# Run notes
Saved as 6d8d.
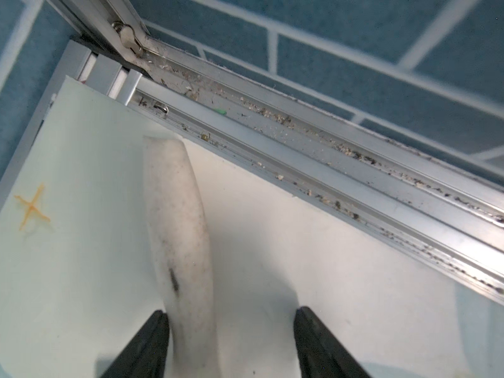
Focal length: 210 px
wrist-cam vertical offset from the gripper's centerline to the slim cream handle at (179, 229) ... Up: 0.038 metres
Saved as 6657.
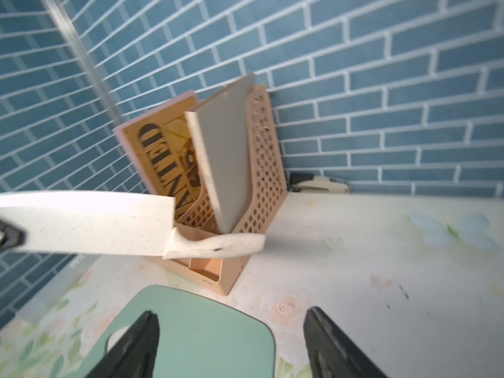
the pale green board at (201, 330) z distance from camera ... 0.370 metres
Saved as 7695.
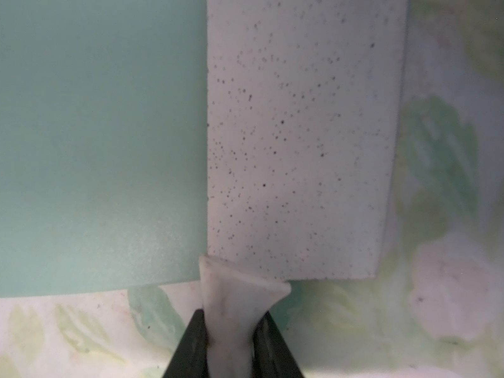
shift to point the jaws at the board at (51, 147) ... Left: 0.073 metres / up: 0.065 metres
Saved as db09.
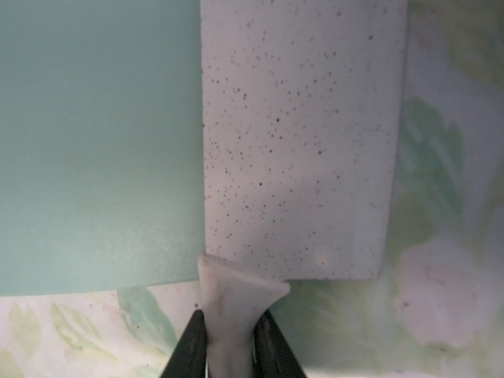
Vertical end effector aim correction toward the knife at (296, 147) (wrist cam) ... Up
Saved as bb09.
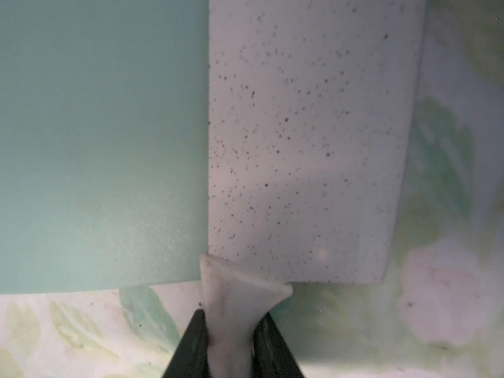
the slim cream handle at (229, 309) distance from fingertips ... 0.017 metres
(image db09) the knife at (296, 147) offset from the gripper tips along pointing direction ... 0.017 metres
